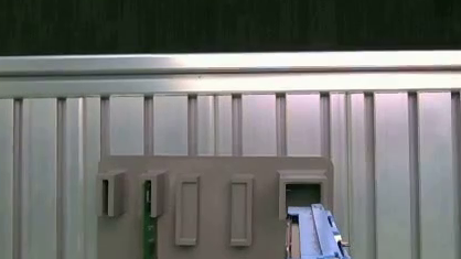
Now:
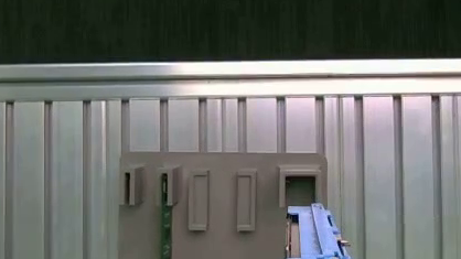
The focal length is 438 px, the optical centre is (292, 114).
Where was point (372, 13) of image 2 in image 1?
[376, 9]
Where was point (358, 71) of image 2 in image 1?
[369, 64]
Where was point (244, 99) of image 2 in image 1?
[239, 96]
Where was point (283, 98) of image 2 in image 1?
[284, 95]
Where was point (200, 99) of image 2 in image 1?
[189, 96]
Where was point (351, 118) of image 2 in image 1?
[360, 117]
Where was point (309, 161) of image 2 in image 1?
[313, 166]
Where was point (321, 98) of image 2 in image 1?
[326, 95]
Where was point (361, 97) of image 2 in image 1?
[371, 93]
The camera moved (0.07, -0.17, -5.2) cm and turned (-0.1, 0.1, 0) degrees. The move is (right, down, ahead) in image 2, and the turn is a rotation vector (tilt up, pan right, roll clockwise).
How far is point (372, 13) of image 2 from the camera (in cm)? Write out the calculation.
In image 1: (376, 9)
Lens distortion: small
Without the rotation = (376, 9) rotated by (0.1, -0.1, 0) degrees = (375, 8)
Shift in y = 8 - 13 = -5 px, too small to triangulate
Depth: about 127.5 cm
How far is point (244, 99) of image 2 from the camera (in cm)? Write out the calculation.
In image 1: (239, 96)
Lens distortion: small
Without the rotation = (239, 96) rotated by (0.1, -0.1, 0) degrees = (238, 95)
Shift in x = 238 - 244 = -6 px, too small to triangulate
Depth: about 44.6 cm
